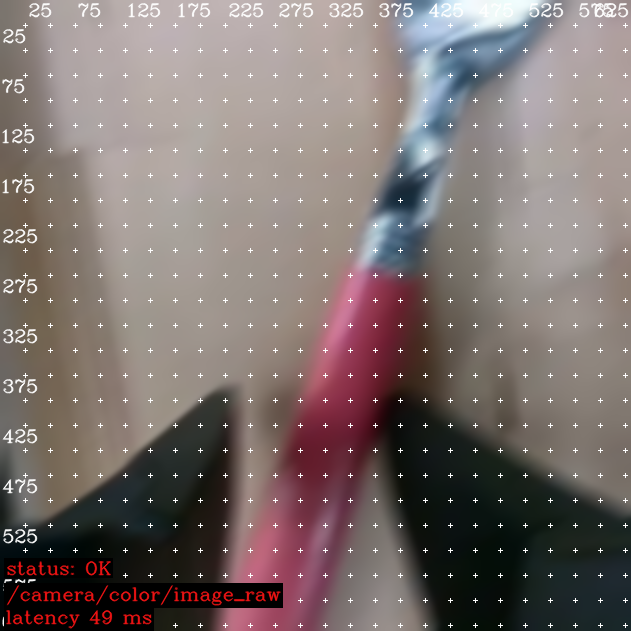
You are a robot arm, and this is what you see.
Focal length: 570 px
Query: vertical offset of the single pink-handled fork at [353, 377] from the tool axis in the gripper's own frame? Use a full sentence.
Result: For the arm to point straight at the single pink-handled fork at [353, 377], its up/down shift in the gripper's own frame is 0.6 inches up.
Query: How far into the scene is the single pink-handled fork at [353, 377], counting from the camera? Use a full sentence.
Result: The distance between the lens and the single pink-handled fork at [353, 377] is 3.7 inches.
